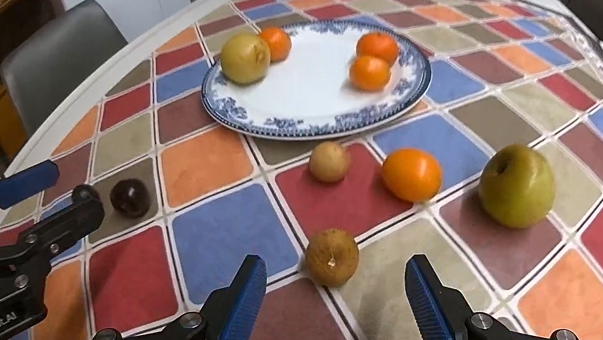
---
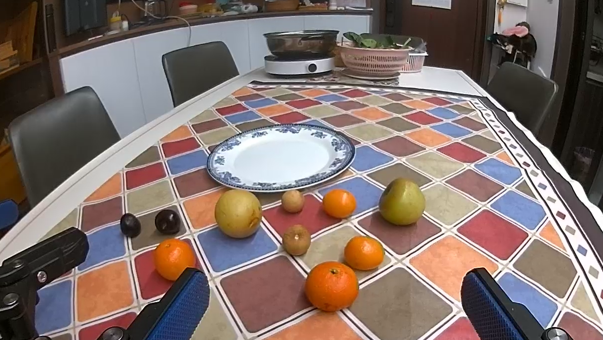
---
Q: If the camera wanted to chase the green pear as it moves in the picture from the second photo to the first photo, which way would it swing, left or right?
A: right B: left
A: A
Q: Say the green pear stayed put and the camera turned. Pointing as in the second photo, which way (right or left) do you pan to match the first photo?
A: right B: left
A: B
